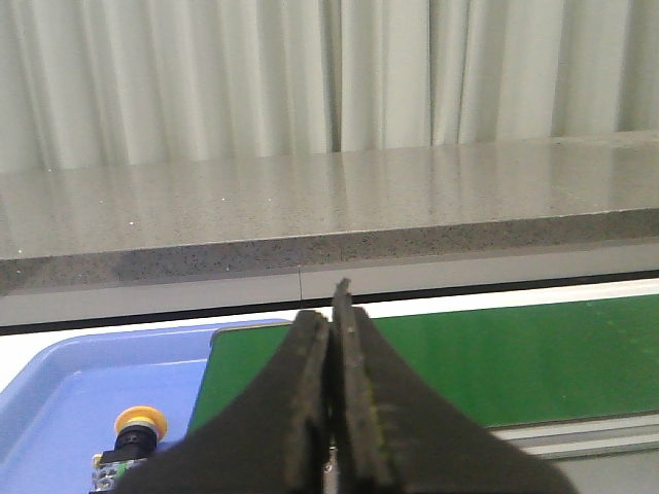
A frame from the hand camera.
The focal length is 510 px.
Gripper needs to face the button located at 137,433. What's the shift across and up/down?
Answer:
left: 138 mm, then down: 202 mm
Which direction and how far sideways to align the fingertips with the green conveyor belt located at 493,360?
Answer:
right: 122 mm
The blue tray located at 63,401, relative to the gripper: left side or right side?
Answer:
left
Going by the picture from the wrist, should the gripper shift up or shift down to point at the blue tray located at 63,401?
Answer:
down
how far forward along the tool axis is the blue tray located at 63,401 relative to the finger tips
Answer:
287 mm
